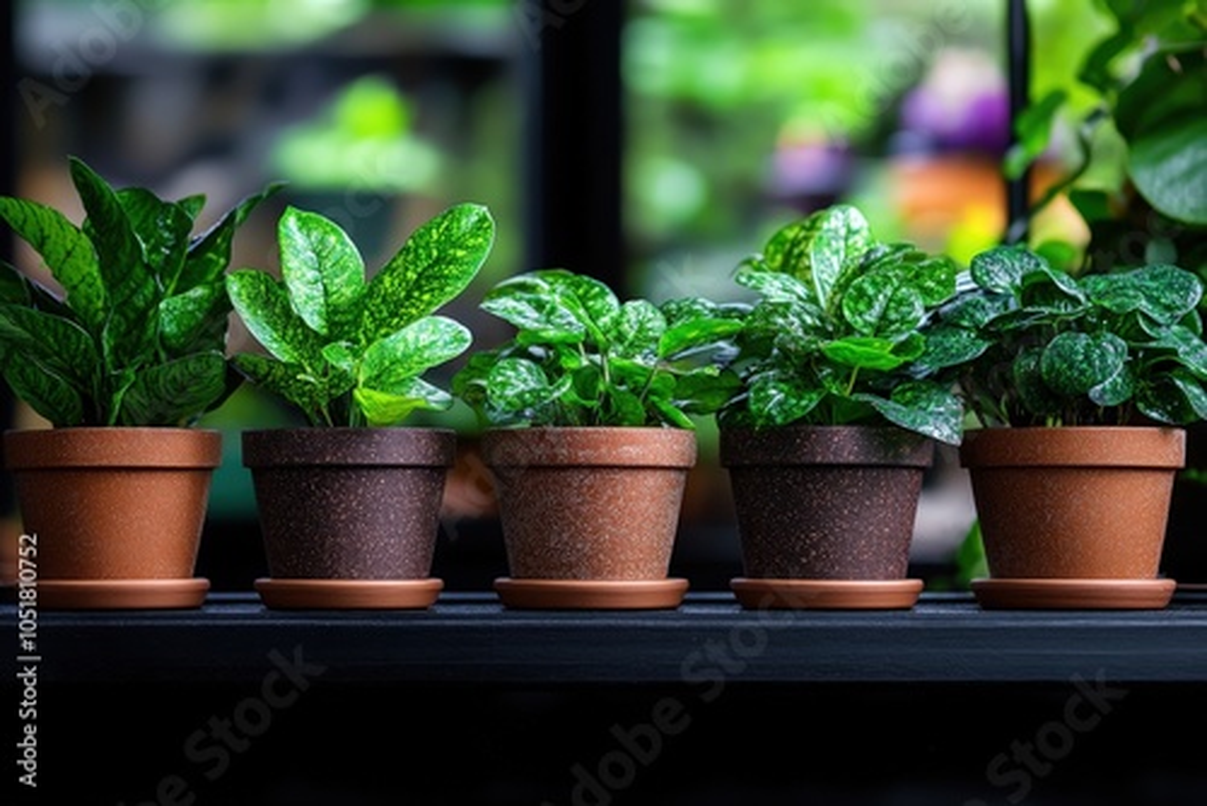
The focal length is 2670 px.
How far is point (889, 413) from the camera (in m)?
1.46
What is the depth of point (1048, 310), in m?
1.48
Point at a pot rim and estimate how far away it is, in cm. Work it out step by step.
Pixel: (1075, 447)
Endpoints: (959, 447), (1184, 445)
Apparent size = √((1184 − 959)² + (447 − 445)²) = 225 px
Physical size ≈ 12.6 cm
Depth = focal length × physical size ÷ apparent size = 2670 × 12.6 ÷ 225 = 149.5 cm
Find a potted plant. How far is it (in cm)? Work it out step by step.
Pixel: (834, 413)
Endpoints: (819, 606), (848, 206)
Apparent size = √((848 − 819)² + (606 − 206)²) = 401 px
Physical size ≈ 22.5 cm
Depth = focal length × physical size ÷ apparent size = 2670 × 22.5 ÷ 401 = 149.8 cm
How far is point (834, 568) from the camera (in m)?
1.49
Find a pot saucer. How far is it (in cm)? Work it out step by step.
Pixel: (1073, 594)
Endpoints: (974, 592), (1171, 594)
Apparent size = √((1171 − 974)² + (594 − 592)²) = 197 px
Physical size ≈ 11.1 cm
Depth = focal length × physical size ÷ apparent size = 2670 × 11.1 ÷ 197 = 150.4 cm
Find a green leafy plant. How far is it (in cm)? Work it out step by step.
Pixel: (597, 355)
Endpoints: (471, 355), (718, 358)
Apparent size = √((718 − 471)² + (358 − 355)²) = 247 px
Physical size ≈ 13.8 cm
Depth = focal length × physical size ÷ apparent size = 2670 × 13.8 ÷ 247 = 149.2 cm
